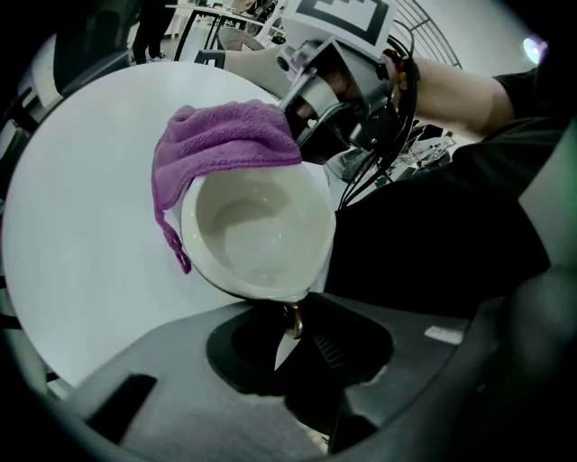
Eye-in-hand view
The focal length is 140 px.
The spot at (319, 200) nearer to the lens than the spot at (224, 283)? Answer in JSON. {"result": false}
Find the depth of the spot at (169, 217). I need it in centimetres. Answer in JSON. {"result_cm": 11.4}
Next, the distance between the spot at (304, 111) and the spot at (169, 217). I need it in centimetres. Answer in JSON. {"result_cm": 16.1}
I want to know how far the spot at (304, 111) is from the camera. I need it in centimetres. Answer in JSON. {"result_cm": 8.6}
Depth check: is the spot at (239, 281) in front of the spot at (309, 124) from the camera's point of view? Answer in JSON. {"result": true}
